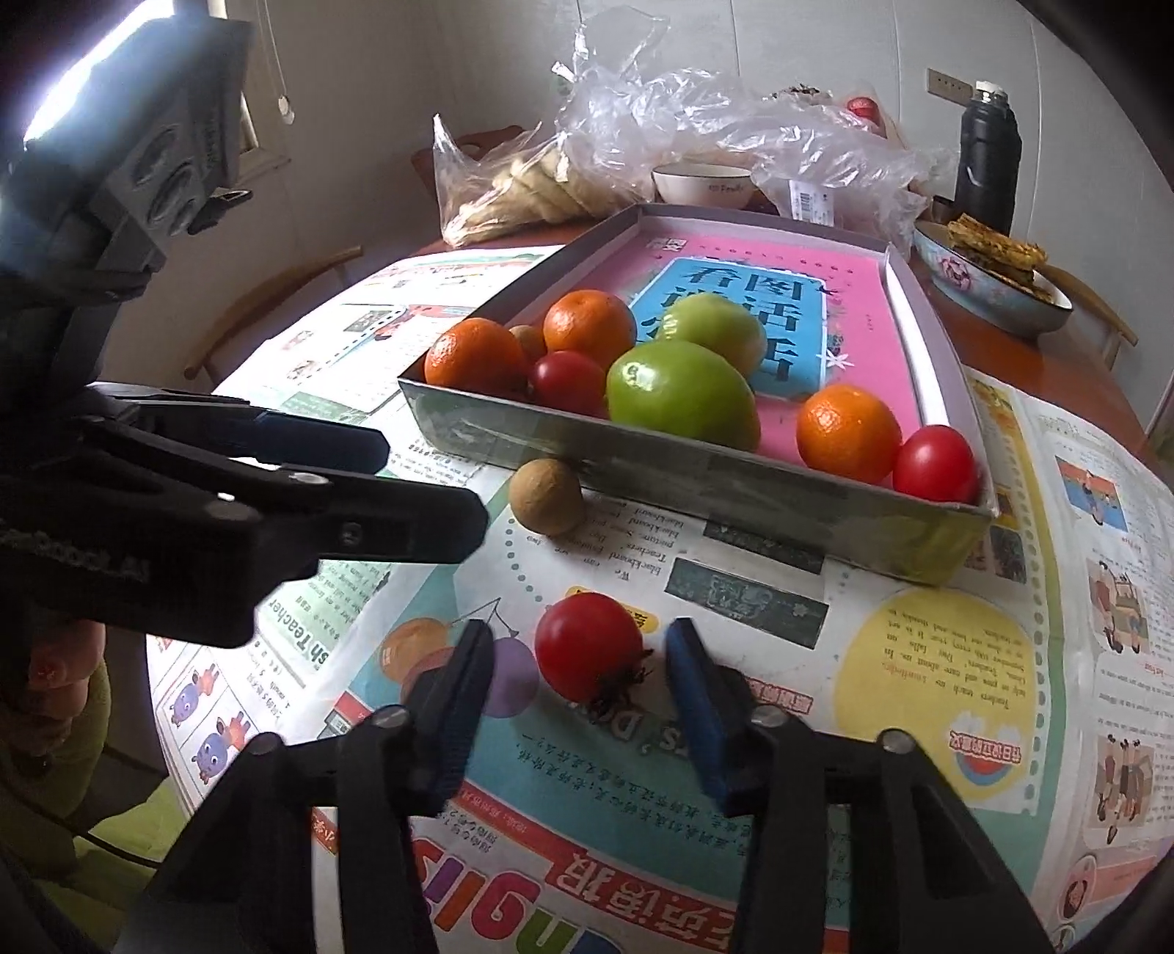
### Depth comparison between the small brown fruit at 544,488 and the shallow grey box: which is farther?
the small brown fruit

### Identify whichever of the white bowl and the cherry tomato at 935,465 lies farther from the camera.
the white bowl

### Set the gripper width for the small brown fruit at 544,488: how wide is it? In cm, please.
approx. 2.3 cm

